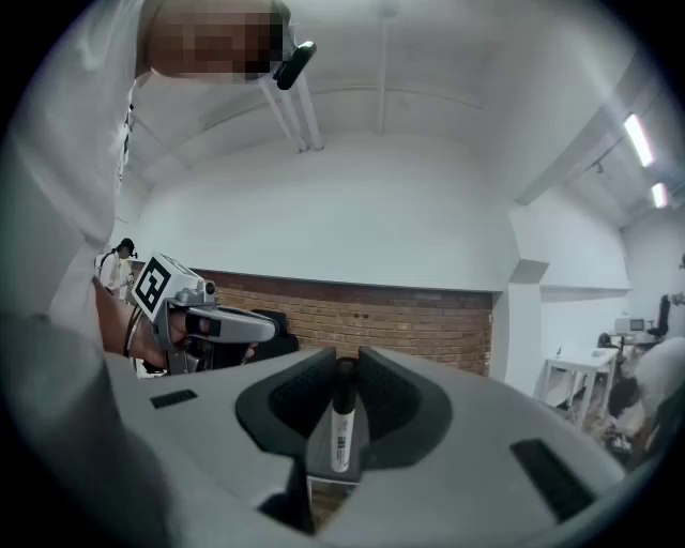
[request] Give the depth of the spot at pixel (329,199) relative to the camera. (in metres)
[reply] 1.29 m
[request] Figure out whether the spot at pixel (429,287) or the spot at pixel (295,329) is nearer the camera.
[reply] the spot at pixel (429,287)
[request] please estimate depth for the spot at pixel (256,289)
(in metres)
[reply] 1.32 m
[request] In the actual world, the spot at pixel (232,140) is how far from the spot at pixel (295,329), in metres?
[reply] 2.56 m
